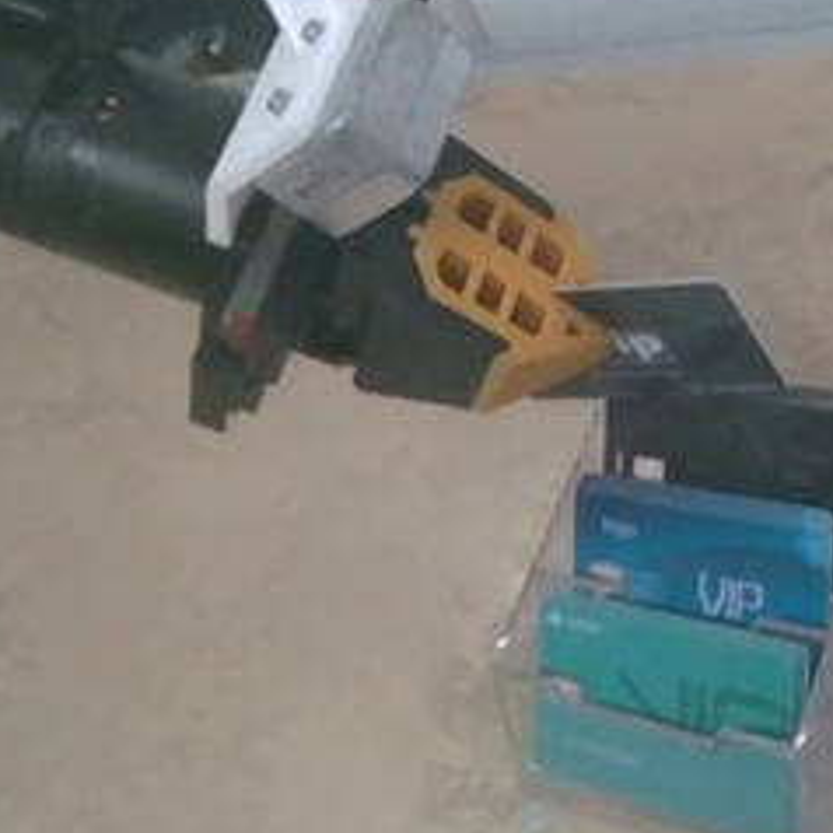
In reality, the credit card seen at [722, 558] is 4 cm wide.
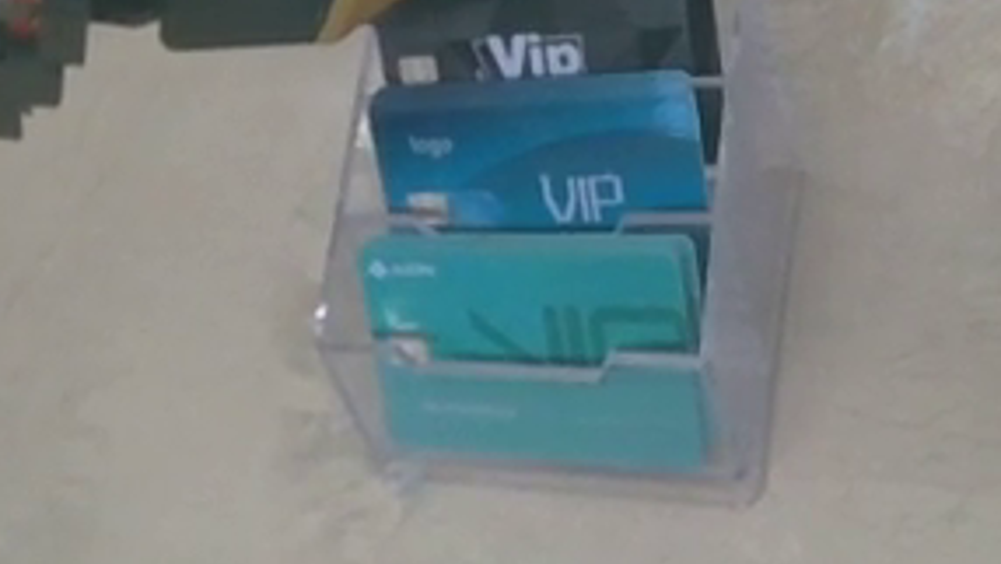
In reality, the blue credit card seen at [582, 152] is 4 cm wide.
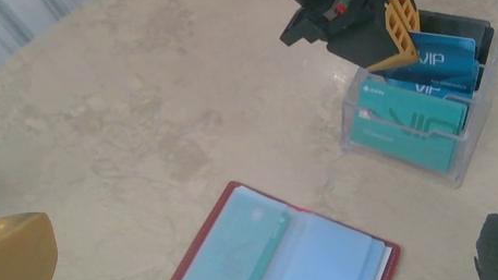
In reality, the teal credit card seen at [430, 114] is 6 cm wide.
